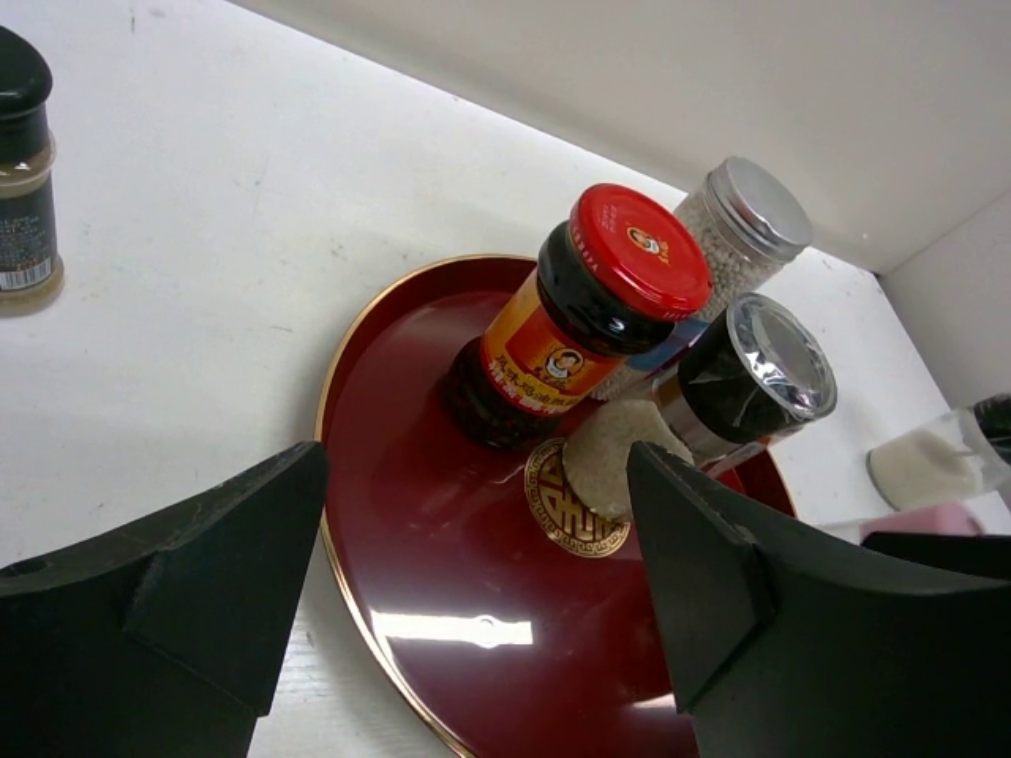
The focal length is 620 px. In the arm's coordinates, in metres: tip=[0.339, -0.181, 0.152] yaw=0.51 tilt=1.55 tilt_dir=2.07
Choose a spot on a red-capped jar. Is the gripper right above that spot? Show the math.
Red-capped jar: at (623, 272)
Spot straight below the gripper: (334, 596)
Offset right in the picture ≈ 0.057 m
Offset up in the picture ≈ 0.094 m
Picture right, in the arm's axes = (cos(yaw), sin(yaw)) = (cos(0.51), sin(0.51)) = (0.873, 0.488)
Picture up, in the arm's axes = (-sin(yaw), cos(yaw)) = (-0.488, 0.873)
Move = offset right * picture right + offset up * picture up = 0.057 * (0.873, 0.488) + 0.094 * (-0.488, 0.873) = (0.004, 0.110) m
New position = tip + move = (0.339, -0.181) + (0.004, 0.110) = (0.343, -0.071) m
Distance to move = sqrt(0.004^2 + 0.110^2) = 0.110 m
Lined up (within 0.02 m)? 0.110 >= 0.02, so no
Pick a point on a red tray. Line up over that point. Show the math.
Red tray: at (496, 599)
Spot straight below the gripper: (334, 596)
Offset right in the picture ≈ 0.080 m
Offset up in the picture ≈ 0.018 m
Picture right, in the arm's axes = (cos(yaw), sin(yaw)) = (cos(0.51), sin(0.51)) = (0.873, 0.488)
Picture up, in the arm's axes = (-sin(yaw), cos(yaw)) = (-0.488, 0.873)
Move = offset right * picture right + offset up * picture up = 0.080 * (0.873, 0.488) + 0.018 * (-0.488, 0.873) = (0.061, 0.055) m
New position = tip + move = (0.339, -0.181) + (0.061, 0.055) = (0.400, -0.126) m
Distance to move = sqrt(0.061^2 + 0.055^2) = 0.082 m
Lined up to begin with (within 0.02 m)? 0.082 >= 0.02, so no
